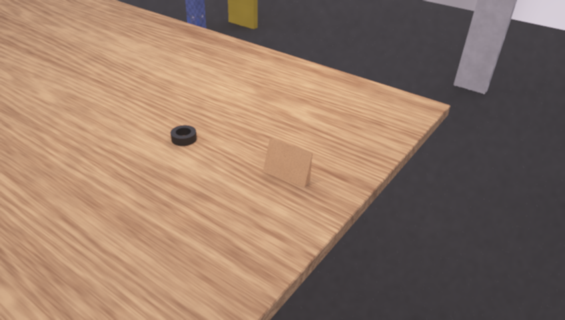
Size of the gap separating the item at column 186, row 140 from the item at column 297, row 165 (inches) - 6.8 inches
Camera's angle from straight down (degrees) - 54°
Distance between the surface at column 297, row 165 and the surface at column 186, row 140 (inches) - 9.8 inches
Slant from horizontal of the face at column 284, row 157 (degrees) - 70°
